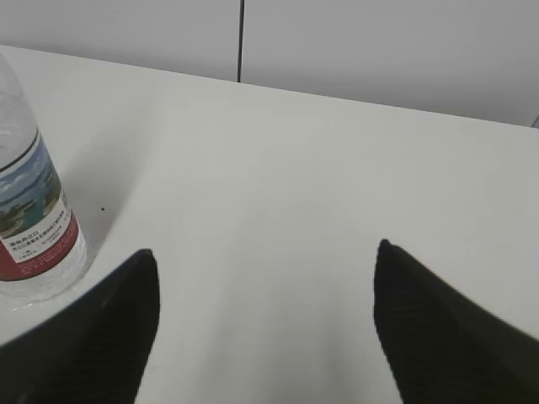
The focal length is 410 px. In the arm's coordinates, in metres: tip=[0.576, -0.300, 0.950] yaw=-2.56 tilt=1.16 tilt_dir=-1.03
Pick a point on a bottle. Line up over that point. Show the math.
Bottle: pixel (33, 228)
Going straight down, the gripper lands: below the picture
Offset right in the picture ≈ -0.116 m
Offset up in the picture ≈ 0.075 m
Picture right, in the arm's axes = (cos(yaw), sin(yaw)) = (cos(-2.56), sin(-2.56)) = (-0.836, -0.549)
Picture up, in the arm's axes = (-sin(yaw), cos(yaw)) = (0.549, -0.836)
Move = offset right × picture right + offset up × picture up = -0.116 × (-0.836, -0.549) + 0.075 × (0.549, -0.836) = (0.138, 0.001) m
Goal = tip + move = (0.576, -0.300) + (0.138, 0.001) = (0.714, -0.299) m
Length of the move = √(0.138² + 0.001²) = 0.138 m
Lined up to begin with (within 0.02 m)? 0.138 ≥ 0.02, so no
